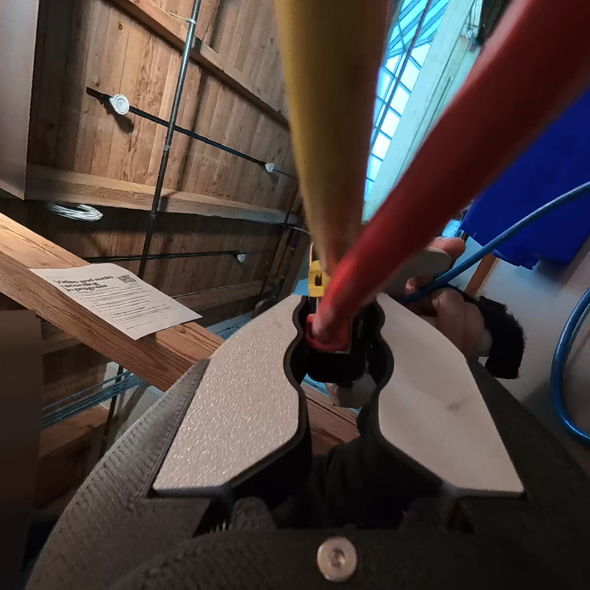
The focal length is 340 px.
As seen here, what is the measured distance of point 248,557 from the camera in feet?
0.159

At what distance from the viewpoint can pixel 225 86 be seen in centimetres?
369.3

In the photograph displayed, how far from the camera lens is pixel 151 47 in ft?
9.579

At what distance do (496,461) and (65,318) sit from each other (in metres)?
1.392

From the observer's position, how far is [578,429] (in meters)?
0.155

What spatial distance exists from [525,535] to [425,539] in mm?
18

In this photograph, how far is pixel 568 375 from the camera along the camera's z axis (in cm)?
20.1

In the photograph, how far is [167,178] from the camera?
3.581 m

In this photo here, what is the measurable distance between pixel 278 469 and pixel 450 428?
38 millimetres

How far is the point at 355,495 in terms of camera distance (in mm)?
328

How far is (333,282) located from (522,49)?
54mm

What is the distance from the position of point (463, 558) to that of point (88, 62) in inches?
129.77

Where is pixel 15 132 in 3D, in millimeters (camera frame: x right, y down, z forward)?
(-1017, -590, 1473)

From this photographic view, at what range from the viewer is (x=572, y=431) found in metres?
0.158

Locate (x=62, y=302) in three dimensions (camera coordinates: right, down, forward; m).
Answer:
(-0.727, 0.032, 1.201)

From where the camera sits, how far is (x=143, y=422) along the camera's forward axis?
0.257 ft

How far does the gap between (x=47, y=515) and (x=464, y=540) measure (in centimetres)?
45.5

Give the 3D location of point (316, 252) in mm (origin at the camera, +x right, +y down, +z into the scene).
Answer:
(8, -14, 120)
